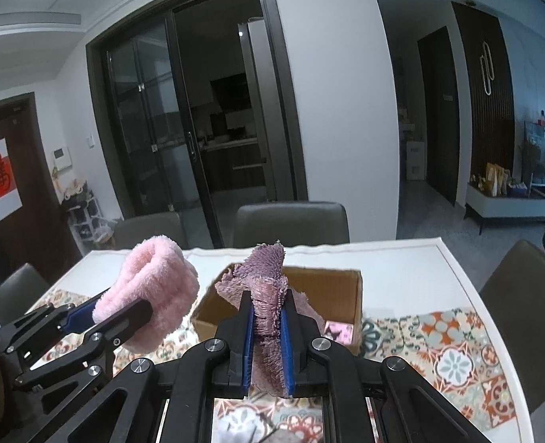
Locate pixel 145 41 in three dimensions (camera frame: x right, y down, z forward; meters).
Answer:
(-0.928, -1.364, 1.280)

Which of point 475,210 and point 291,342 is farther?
point 475,210

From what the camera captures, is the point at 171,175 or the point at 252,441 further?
the point at 171,175

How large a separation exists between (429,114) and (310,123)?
2453 mm

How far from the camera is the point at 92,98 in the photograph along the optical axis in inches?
55.25

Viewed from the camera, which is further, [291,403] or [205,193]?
[205,193]

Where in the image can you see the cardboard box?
[355, 297]

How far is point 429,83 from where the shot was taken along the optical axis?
2342 millimetres

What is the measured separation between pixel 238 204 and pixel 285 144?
5.737 feet

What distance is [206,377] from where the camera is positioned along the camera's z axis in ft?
0.20

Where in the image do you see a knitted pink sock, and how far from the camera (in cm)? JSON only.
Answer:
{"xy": [268, 297], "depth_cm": 11.3}

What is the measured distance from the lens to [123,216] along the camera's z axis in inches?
72.81

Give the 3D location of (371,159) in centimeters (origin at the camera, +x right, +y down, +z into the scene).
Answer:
(58.5, -36.8, 133.6)

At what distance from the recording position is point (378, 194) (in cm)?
142.4

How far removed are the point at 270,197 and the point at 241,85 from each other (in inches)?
89.26

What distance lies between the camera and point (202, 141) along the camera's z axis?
3.72m

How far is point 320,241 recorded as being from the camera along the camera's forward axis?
2.406 feet

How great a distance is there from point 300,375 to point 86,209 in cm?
229.9

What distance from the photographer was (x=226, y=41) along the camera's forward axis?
2.81 m
